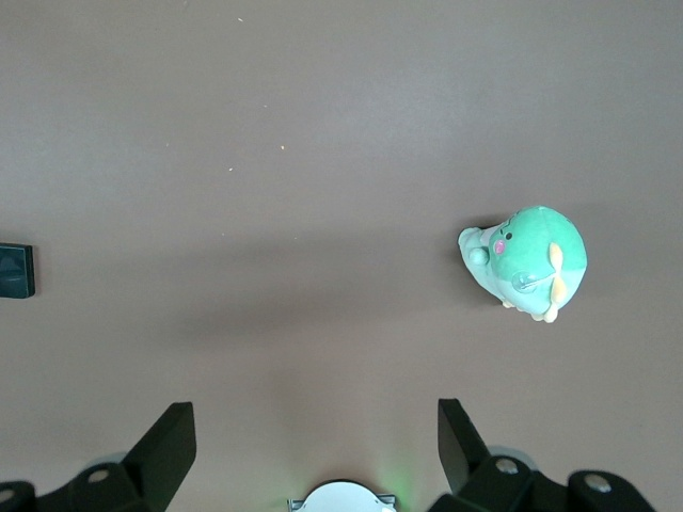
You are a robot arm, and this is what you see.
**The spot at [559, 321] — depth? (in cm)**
64 centimetres

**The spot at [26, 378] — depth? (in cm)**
68 centimetres

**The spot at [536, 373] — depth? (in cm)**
66 centimetres

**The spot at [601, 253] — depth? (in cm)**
61 centimetres

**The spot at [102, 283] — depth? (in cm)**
64 centimetres

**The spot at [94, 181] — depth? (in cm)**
61 centimetres

